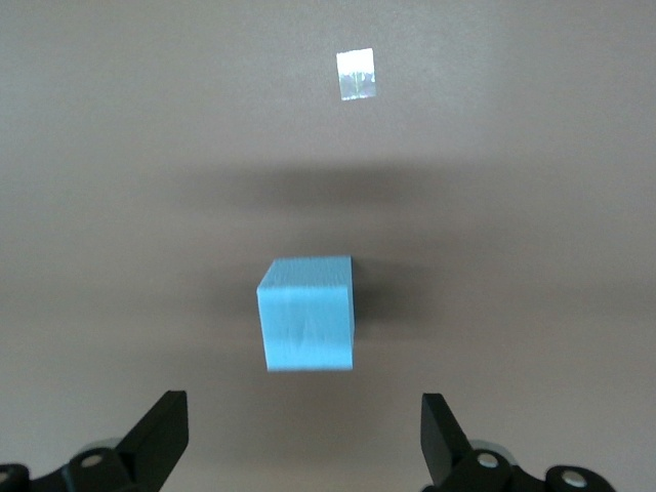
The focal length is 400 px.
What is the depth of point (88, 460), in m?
0.102
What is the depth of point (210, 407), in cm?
37.2
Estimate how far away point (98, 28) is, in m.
0.266
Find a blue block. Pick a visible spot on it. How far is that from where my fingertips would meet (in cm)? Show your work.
Where the fingertips would meet: pixel (306, 400), depth: about 16.4 cm
Blue block: pixel (305, 314), depth: about 26.3 cm
Forward = object depth - fingertip depth = 26.3 - 16.4 = 9.9 cm
Right of the fingertips: about -0.6 cm
Down from the fingertips: about -2.0 cm
Total distance = sqrt(forward^2 + right^2 + down^2) = sqrt(9.9^2 + (-0.6)^2 + (-2.0)^2) = 10.1 cm
